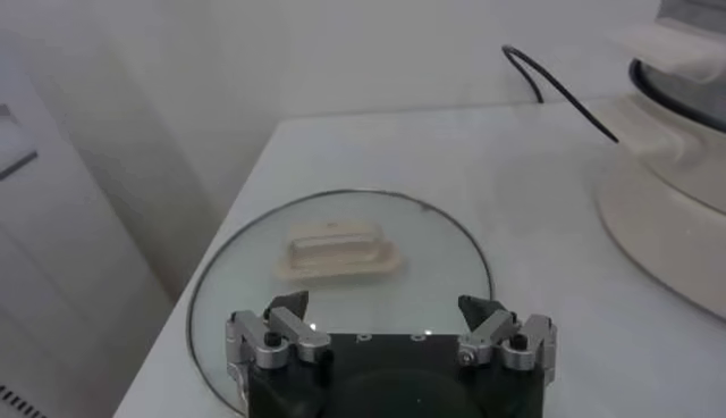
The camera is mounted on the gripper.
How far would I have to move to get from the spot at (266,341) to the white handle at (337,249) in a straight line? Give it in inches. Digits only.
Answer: 6.7
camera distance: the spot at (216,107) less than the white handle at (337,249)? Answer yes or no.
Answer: no
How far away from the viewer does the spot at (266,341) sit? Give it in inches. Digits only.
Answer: 6.2
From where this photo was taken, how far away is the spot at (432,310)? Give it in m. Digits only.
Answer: 0.323
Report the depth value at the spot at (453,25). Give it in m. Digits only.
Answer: 0.567
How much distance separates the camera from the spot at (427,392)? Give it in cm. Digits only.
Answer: 13.2
